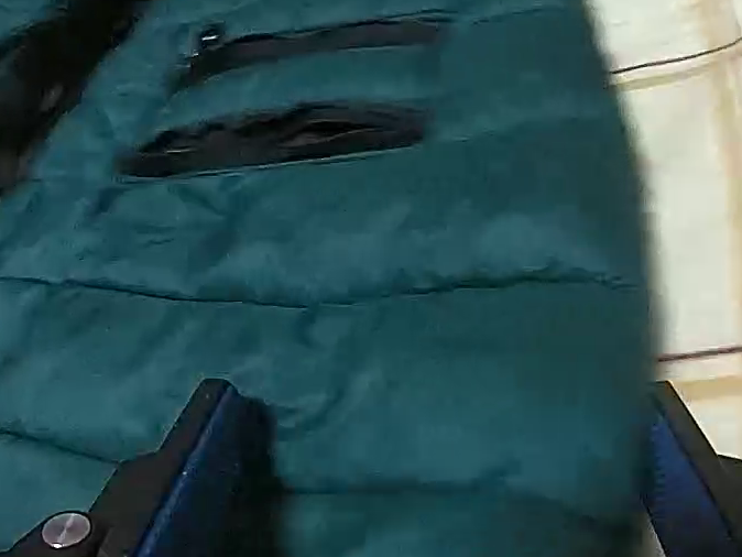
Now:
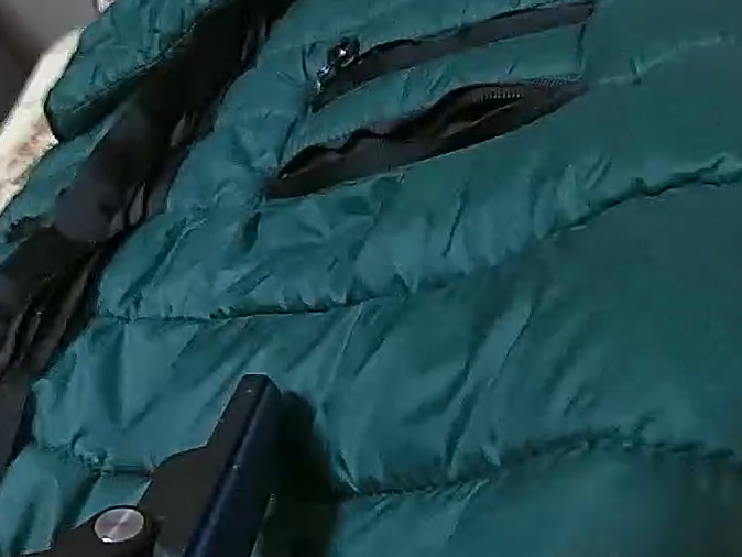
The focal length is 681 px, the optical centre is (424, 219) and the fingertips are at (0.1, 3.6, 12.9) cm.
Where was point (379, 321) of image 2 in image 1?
[228, 324]
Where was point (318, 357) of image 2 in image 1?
[168, 348]
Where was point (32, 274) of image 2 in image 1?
out of view
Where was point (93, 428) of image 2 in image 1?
out of view
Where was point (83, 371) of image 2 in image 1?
out of view
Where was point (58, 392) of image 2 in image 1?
out of view
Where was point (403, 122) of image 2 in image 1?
[256, 121]
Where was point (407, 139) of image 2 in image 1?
[258, 137]
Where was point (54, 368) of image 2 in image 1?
out of view
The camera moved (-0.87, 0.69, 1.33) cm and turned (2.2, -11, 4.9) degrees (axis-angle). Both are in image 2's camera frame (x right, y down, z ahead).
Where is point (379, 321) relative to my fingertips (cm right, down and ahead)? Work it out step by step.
In image 1: (228, 324)
Lens distortion: too large to triangulate
Depth ~ 12.5 cm
Right of the camera = (x - centre x) * depth / focal length = (379 - 424) * 12.5 / 681 = -0.8 cm
Down from the camera = (y - centre y) * depth / focal length = (321 - 219) * 12.5 / 681 = 1.9 cm
From the fingertips = (right, down, depth) - fingertips = (-0.8, 1.9, 12.5) - (0.1, 3.6, 12.9) = (-0.9, -1.7, -0.4) cm
Between the fingers? no
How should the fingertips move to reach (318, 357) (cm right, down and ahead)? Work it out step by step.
In image 1: (168, 348)
Lens distortion: too large to triangulate
Depth ~ 12.7 cm
Right of the camera = (x - centre x) * depth / focal length = (318 - 424) * 12.7 / 681 = -2.0 cm
Down from the camera = (y - centre y) * depth / focal length = (357 - 219) * 12.7 / 681 = 2.6 cm
From the fingertips = (right, down, depth) - fingertips = (-2.0, 2.6, 12.7) - (0.1, 3.6, 12.9) = (-2.1, -1.0, -0.2) cm
Between the fingers? maybe
